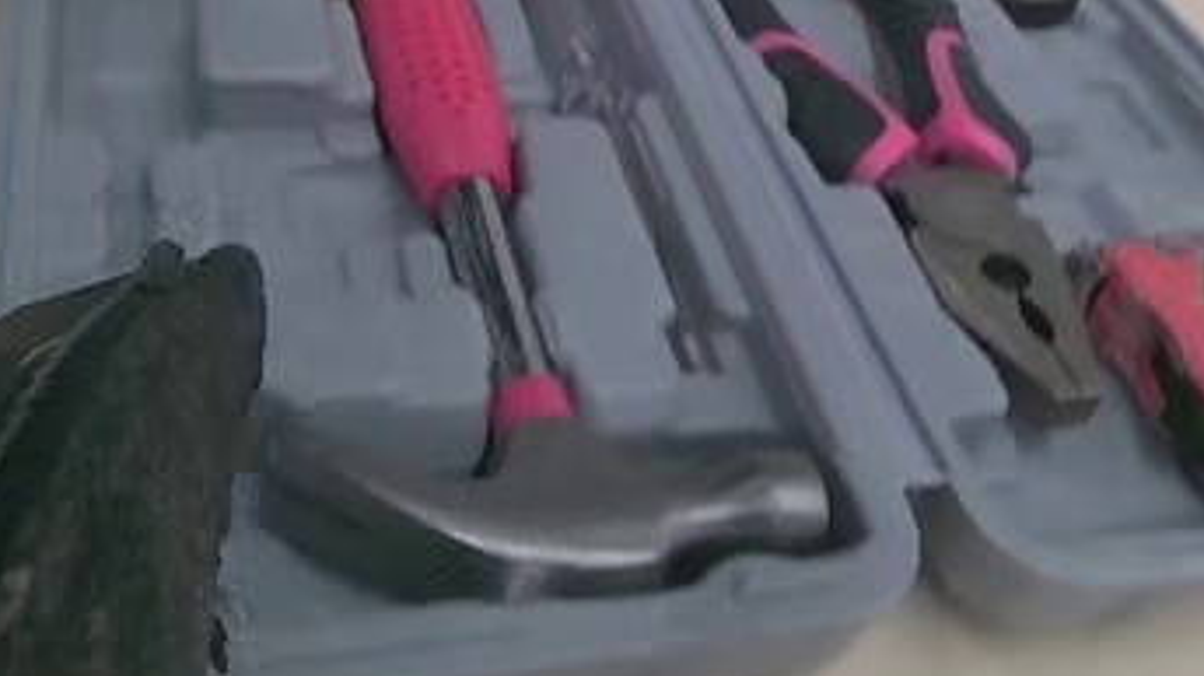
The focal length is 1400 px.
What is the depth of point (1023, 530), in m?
0.19
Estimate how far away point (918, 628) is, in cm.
19.7
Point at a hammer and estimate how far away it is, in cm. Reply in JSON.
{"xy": [568, 513], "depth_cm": 17.4}
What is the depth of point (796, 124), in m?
0.25
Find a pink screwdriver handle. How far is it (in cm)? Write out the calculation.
Position in the image: (428, 50)
Opposite edges: (367, 44), (476, 19)
Size in the image = √((476 − 367)² + (44 − 19)²) = 112 px
Real size ≈ 2.0 cm
Distance from the camera = focal length × real size / size in the image = 1400 × 2.0 / 112 = 25.0 cm
